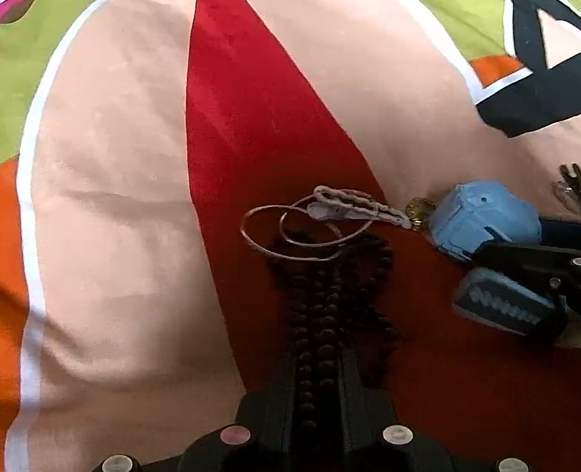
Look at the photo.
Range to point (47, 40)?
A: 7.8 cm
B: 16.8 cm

B

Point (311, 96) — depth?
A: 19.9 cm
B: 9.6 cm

A

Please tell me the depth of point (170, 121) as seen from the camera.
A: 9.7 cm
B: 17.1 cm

B

